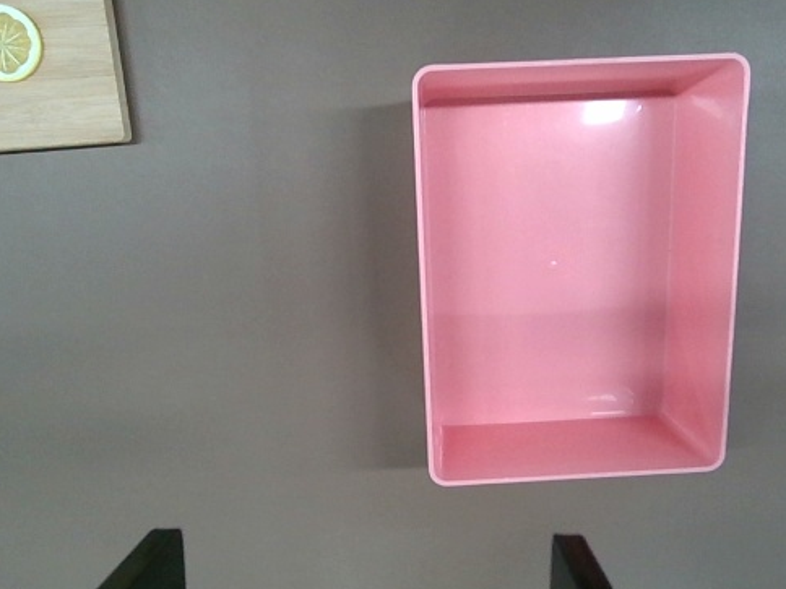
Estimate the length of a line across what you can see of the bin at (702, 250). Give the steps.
Physical span ≈ 25.8 cm
Edges: (421, 276), (737, 263)
Span in the image = √((737 − 421)² + (276 − 263)²) = 316 px
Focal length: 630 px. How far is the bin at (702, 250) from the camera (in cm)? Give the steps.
Depth = focal length × physical span / span in the image = 630 × 25.8 / 316 = 51.4 cm
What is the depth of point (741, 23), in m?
0.53
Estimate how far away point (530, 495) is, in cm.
61.9
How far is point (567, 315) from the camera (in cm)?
58.1
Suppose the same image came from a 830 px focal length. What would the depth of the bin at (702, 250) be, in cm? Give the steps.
Depth = focal length × physical span / span in the image = 830 × 25.8 / 316 = 67.8 cm
